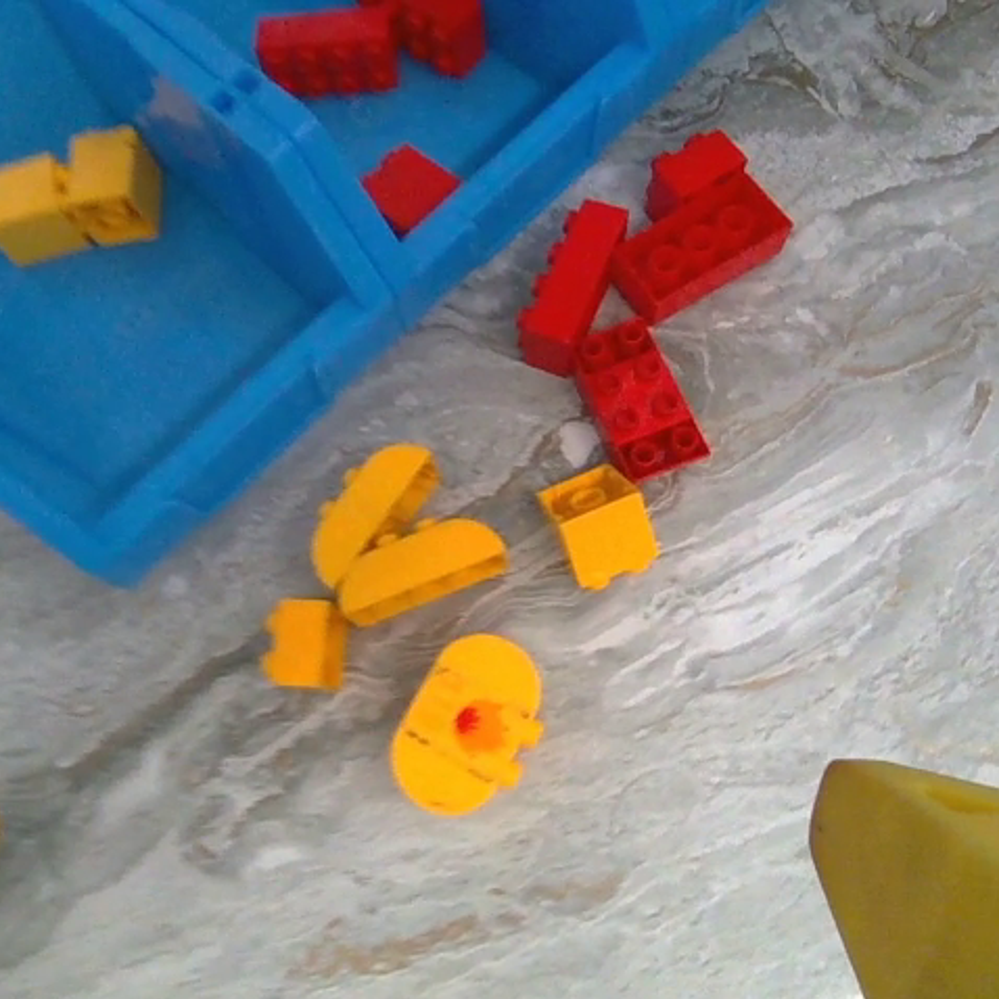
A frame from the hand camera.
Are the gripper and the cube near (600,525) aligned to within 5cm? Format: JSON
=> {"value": false}
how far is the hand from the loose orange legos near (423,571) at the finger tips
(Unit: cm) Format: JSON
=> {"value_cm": 20.6}
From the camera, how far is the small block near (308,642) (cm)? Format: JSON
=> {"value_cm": 29.8}
